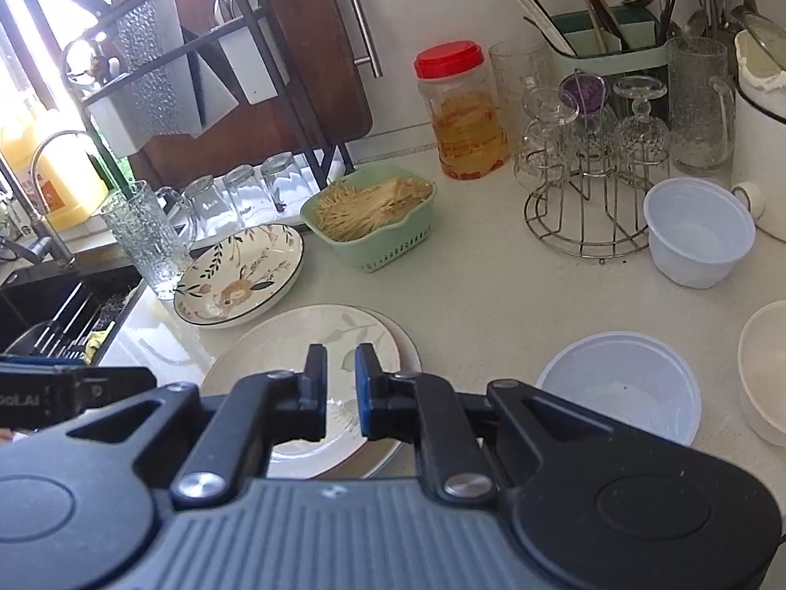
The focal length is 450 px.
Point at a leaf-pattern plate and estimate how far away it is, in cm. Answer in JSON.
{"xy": [252, 268], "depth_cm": 57.9}
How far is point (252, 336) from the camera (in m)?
0.420
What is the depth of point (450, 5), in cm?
53.7
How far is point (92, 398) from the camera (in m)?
0.150
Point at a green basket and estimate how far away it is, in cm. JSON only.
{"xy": [378, 249], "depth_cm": 47.0}
